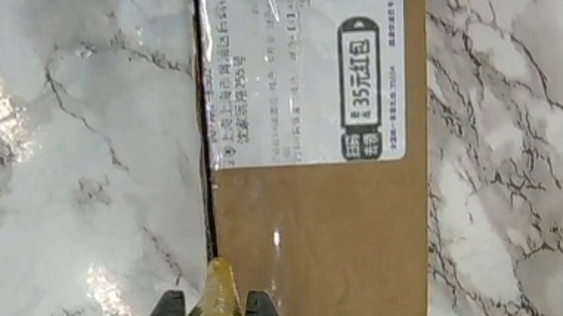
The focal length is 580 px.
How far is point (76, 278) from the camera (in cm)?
26.2
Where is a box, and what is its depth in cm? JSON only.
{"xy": [311, 31], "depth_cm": 17.7}
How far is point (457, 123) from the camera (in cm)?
26.1
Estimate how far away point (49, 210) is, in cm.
25.5
